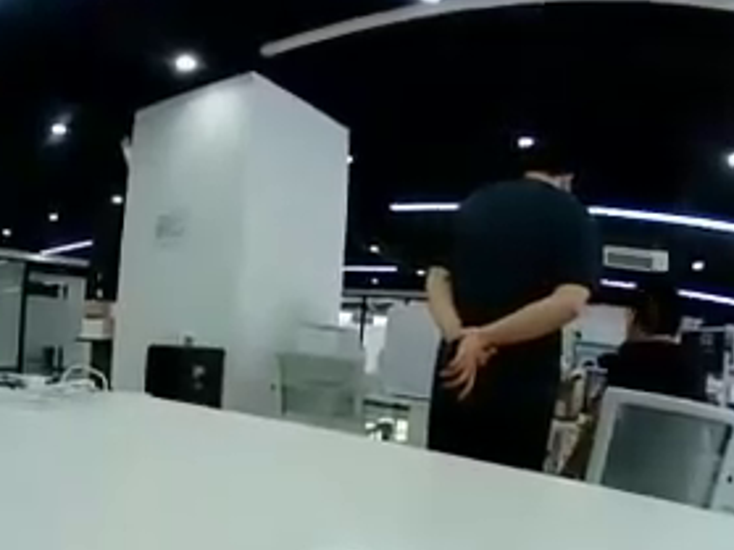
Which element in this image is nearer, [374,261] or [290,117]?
[290,117]

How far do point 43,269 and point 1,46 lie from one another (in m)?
2.780

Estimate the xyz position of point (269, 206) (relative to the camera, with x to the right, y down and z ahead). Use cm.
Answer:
(-52.1, -38.6, 306.4)

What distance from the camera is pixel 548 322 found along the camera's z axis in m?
1.283

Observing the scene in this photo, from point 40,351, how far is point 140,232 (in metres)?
2.489

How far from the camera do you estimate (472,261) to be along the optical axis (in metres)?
1.453

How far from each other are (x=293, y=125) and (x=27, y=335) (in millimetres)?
3486

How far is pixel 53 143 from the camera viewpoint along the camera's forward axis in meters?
4.044

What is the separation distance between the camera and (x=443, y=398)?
4.655 ft

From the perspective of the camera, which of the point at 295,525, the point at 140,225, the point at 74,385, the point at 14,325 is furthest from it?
the point at 14,325

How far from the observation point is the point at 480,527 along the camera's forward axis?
46.8 centimetres

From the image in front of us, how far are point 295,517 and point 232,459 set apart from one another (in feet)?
0.763

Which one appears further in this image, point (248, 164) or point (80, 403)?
point (248, 164)

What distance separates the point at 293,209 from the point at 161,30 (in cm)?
133.2

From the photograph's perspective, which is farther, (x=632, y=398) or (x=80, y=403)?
(x=632, y=398)

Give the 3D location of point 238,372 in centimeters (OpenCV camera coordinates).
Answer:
(-66.1, 50.0, 276.1)

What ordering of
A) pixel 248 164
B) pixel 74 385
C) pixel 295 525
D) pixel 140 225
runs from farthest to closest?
pixel 140 225
pixel 248 164
pixel 74 385
pixel 295 525

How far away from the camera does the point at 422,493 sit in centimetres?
58.2

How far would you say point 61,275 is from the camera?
4861 mm

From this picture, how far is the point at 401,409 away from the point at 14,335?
427.9 centimetres

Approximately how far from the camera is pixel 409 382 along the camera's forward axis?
2.399 m

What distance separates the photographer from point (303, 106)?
135.51 inches

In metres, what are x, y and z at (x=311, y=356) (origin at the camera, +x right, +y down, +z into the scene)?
(-0.261, 0.386, 2.590)
